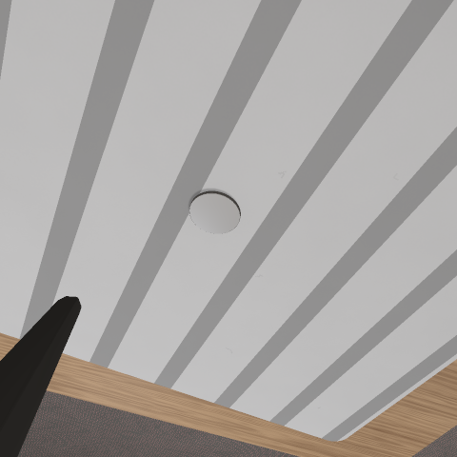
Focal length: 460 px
> how far from the coin are the gripper tips right now
[A] 2 inches
[B] 4 inches
[C] 1 inch
[D] 7 inches
[B] 4 inches
> need to line the fingers up with the surface at (188, 349), which way, left or right?
[A] right
[B] left
[B] left
> Tell me which way, left or right, the TCP should go for the surface at (194, 57).
[A] right
[B] left
[B] left
> Still short of the surface at (188, 349) after the jaws advance 7.1 inches straight ahead?
[A] Yes
[B] No
[B] No
